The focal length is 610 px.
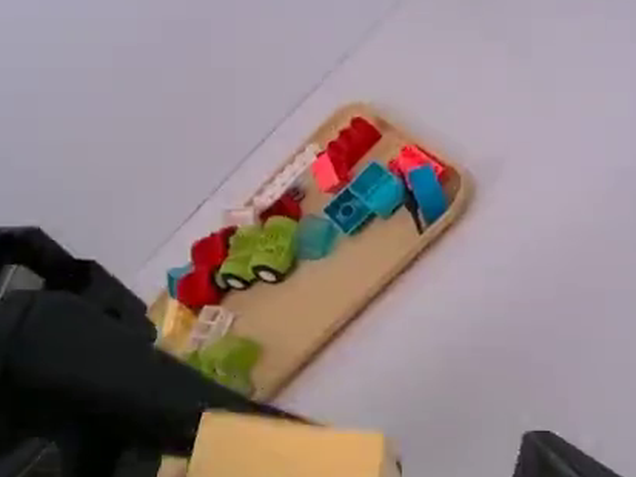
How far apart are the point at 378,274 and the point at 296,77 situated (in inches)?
14.88

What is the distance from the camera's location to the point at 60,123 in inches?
27.31

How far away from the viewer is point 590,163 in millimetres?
405

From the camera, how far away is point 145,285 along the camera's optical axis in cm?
77.3

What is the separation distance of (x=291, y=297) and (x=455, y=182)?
0.566 ft

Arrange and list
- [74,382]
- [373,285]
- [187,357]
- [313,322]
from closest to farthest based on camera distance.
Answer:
[74,382] → [373,285] → [313,322] → [187,357]

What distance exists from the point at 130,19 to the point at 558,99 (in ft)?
1.524

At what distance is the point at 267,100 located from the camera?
2.511 feet

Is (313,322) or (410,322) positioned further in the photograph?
(313,322)

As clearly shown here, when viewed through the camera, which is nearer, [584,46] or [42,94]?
[584,46]

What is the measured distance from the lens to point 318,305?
50.3cm

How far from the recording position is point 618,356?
31.5cm

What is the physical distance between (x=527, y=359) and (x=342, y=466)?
0.282 metres

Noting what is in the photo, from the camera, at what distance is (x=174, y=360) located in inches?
4.71

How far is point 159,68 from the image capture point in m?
0.704

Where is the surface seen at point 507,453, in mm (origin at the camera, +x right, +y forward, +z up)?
(100, 323, -114)

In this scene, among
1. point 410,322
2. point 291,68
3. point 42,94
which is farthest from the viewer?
point 291,68

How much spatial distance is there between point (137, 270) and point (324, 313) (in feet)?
1.319

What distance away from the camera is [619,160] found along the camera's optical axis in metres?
0.389

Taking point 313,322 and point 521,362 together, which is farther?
point 313,322

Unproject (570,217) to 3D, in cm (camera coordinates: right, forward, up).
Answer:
(15.9, 38.9, 1.3)

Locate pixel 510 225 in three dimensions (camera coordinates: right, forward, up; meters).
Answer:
(0.131, 0.419, 0.009)
